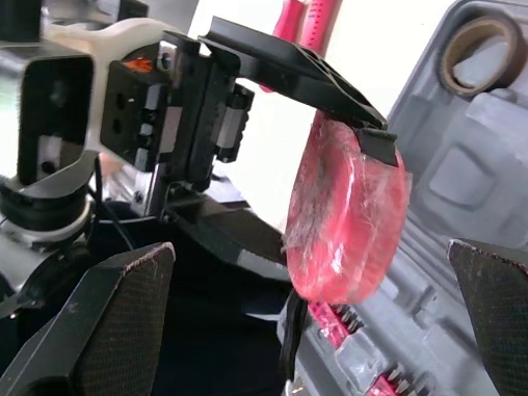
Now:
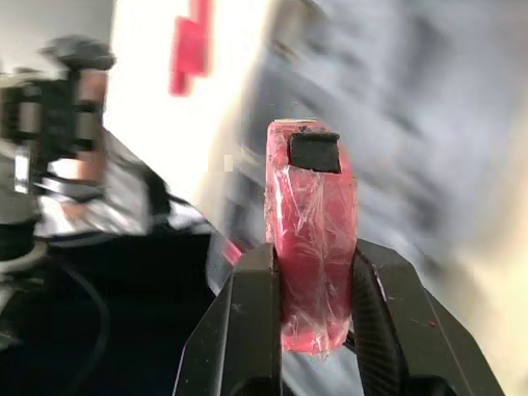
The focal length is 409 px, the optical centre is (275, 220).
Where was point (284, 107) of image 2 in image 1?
[440, 151]
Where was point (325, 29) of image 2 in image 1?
out of view
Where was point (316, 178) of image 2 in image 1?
moved
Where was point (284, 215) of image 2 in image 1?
moved
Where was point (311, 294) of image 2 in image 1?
moved
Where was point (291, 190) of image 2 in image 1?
moved
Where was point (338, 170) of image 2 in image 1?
on the gripper
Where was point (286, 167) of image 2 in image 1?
moved
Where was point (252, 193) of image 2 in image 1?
hidden
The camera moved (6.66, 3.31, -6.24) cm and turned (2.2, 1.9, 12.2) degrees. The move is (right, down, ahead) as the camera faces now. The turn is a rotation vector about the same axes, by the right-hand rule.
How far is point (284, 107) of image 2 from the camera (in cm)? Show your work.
In image 1: (440, 151)
Lens distortion: small
With the camera's turn undone = (440, 151) rotated by (-2.2, -1.9, -12.2) degrees = (407, 137)
Disparity in x = 407 − 284 = 123 px
Pixels from centre = 407 − 275 = 132 px
Depth = (focal length × move right − pixels from centre × move ahead) ÷ disparity = (409 × 6.66 − 132 × (-6.24)) ÷ 123 = (2723.94 − (-823.68)) ÷ 123 = 3547.62 ÷ 123 = 28.8 cm
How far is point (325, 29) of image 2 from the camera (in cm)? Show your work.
In image 1: out of view, so can't triangulate
Depth ≈ 24.7 cm
